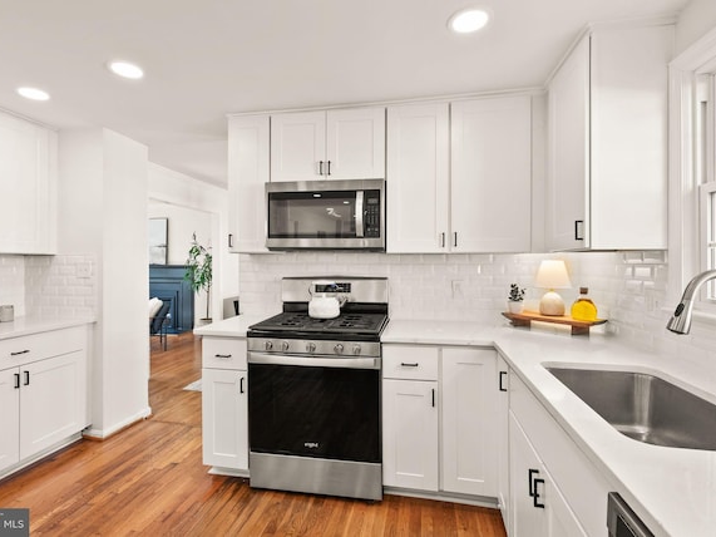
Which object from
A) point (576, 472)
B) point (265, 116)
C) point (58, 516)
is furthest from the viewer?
point (265, 116)

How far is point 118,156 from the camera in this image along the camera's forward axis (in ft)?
10.3

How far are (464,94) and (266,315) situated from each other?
199 cm

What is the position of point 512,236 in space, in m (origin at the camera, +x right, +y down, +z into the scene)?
(0.93, -0.19, 2.50)

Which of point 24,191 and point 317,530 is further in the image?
point 24,191

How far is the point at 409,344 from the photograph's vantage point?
2218 millimetres

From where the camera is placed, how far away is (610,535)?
35.0 inches

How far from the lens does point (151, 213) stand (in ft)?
23.4

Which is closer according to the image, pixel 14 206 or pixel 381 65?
pixel 381 65

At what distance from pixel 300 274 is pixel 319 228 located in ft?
1.66

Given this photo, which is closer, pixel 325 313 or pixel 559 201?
pixel 559 201

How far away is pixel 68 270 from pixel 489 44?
3210 millimetres

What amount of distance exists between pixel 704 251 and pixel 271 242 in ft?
7.08

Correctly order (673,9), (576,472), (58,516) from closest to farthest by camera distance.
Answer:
(576,472) < (673,9) < (58,516)

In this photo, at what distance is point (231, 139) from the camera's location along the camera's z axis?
278 cm

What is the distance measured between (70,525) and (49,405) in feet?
3.14

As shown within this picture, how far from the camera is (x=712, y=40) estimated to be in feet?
5.05

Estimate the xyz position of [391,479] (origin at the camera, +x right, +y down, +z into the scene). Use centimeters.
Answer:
(18, 116, 225)

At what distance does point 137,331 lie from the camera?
10.9ft

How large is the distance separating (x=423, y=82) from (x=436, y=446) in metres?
2.02

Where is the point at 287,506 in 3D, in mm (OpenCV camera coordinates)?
(-382, 1288, 2202)

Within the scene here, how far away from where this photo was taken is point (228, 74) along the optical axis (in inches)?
87.2

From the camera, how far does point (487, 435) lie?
2.16 metres
